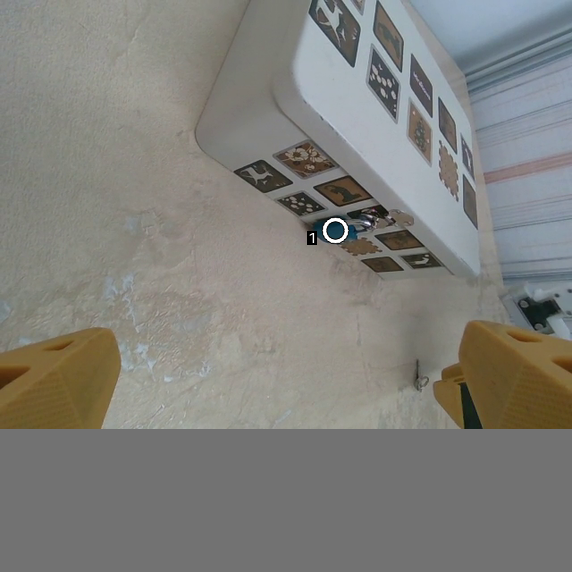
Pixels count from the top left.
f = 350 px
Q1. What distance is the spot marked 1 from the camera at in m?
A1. 0.250 m

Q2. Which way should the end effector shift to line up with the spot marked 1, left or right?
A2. right

